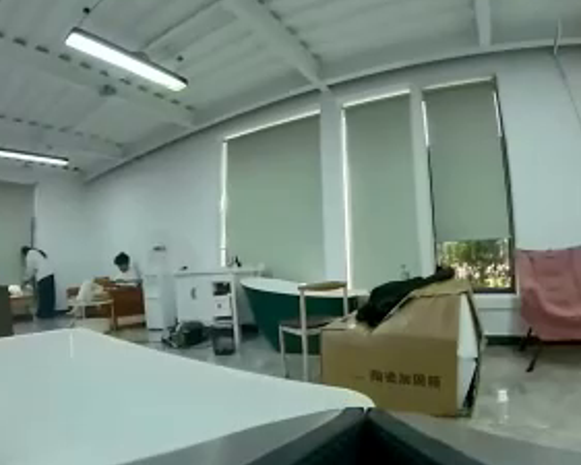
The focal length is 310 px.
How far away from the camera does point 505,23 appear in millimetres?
2062

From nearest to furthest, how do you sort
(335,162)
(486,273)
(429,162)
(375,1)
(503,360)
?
(503,360) → (375,1) → (486,273) → (429,162) → (335,162)

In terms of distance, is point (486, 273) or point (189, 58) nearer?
point (486, 273)

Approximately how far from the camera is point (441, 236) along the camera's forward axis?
2.756 meters

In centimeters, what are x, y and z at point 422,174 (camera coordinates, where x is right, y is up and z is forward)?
(126.7, 58.5, 282.2)

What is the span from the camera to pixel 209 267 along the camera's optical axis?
410.8 cm

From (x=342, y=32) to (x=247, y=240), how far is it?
2532 millimetres

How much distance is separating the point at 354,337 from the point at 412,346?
0.311 m

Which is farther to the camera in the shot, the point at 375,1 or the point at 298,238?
the point at 298,238

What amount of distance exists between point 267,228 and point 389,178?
1.540 metres

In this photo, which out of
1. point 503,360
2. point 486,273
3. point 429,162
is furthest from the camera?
point 429,162

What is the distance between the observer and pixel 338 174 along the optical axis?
325.2 centimetres

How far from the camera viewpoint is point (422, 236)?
2.774m

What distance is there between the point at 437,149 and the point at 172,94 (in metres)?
3.178

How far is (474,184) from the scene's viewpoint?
2576 mm

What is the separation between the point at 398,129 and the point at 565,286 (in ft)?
7.137

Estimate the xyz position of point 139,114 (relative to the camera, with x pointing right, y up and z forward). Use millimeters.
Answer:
(-2100, 1602, 4143)

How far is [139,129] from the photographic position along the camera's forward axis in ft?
14.989

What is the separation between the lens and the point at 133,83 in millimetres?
3436

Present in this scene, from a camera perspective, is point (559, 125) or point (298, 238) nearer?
point (559, 125)

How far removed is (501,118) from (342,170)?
167.2 centimetres

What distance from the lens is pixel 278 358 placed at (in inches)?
103.23

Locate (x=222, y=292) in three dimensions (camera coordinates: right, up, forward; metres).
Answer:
(-0.743, -0.636, 3.365)
